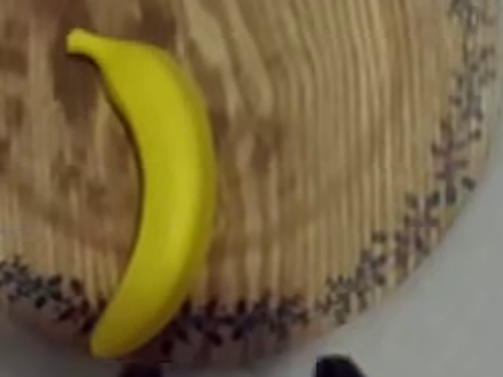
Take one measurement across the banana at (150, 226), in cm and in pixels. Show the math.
Actual size ~ 13.8 cm
Endpoints: (137, 42), (158, 331)
Size in pixels = sqrt((158 - 137)**2 + (331 - 42)**2) = 290 px
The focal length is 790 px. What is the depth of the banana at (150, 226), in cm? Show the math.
Distance from the camera = focal length * actual size / size in pixels = 790 * 13.8 / 290 = 37.6 cm
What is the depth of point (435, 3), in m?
0.38
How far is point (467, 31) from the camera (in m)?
0.37
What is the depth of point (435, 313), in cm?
37.7
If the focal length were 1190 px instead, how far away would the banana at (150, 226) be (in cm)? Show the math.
Distance from the camera = focal length * actual size / size in pixels = 1190 * 13.8 / 290 = 56.6 cm
